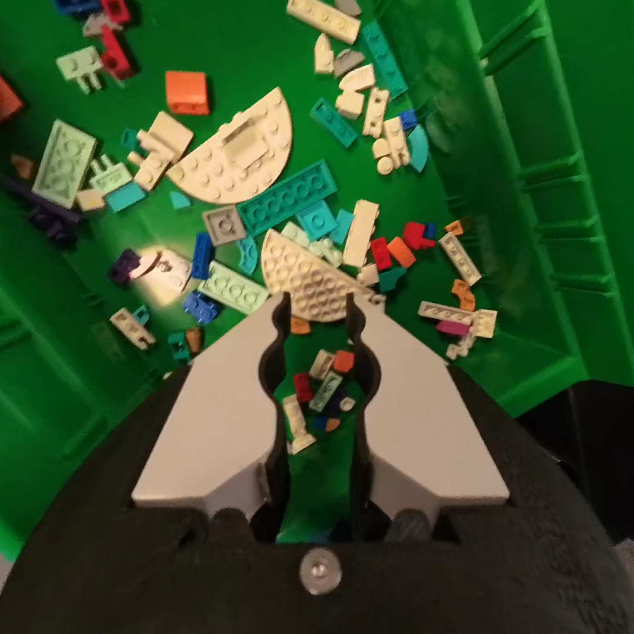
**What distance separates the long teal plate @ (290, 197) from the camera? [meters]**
Approximately 0.175 m

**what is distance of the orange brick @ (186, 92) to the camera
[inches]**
Approximately 6.2 in

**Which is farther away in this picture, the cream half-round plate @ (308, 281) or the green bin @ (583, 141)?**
The cream half-round plate

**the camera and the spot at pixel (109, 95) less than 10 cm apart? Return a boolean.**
False

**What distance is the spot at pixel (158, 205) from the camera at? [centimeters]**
Approximately 17.0 cm

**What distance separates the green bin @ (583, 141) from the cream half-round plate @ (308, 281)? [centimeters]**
Approximately 12.0 cm

